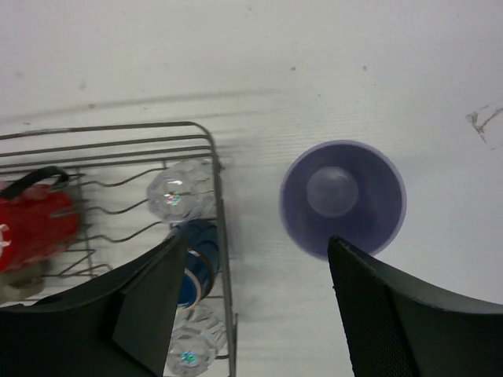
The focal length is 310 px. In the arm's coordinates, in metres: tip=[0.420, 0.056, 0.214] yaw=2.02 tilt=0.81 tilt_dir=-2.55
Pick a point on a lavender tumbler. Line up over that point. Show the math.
Lavender tumbler: at (343, 197)
Where the gripper would land: (284, 196)
Gap right in the image: about 0.064 m
Gap up in the image: about 0.000 m
Image right, in the arm's axes = (cos(yaw), sin(yaw)) = (cos(2.02), sin(2.02)) = (-0.434, 0.901)
Image up, in the arm's axes = (-sin(yaw), cos(yaw)) = (-0.901, -0.434)
Move = gap right * image right + gap up * image up = 0.064 * (-0.434, 0.901) + 0.000 * (-0.901, -0.434) = (-0.028, 0.058) m
Target = tip + move = (0.420, 0.056) + (-0.028, 0.058) = (0.392, 0.114) m
Distance to move = sqrt((-0.028)^2 + 0.058^2) = 0.064 m
Lined up before moving (within 0.02 m)? 0.064 >= 0.02, so no
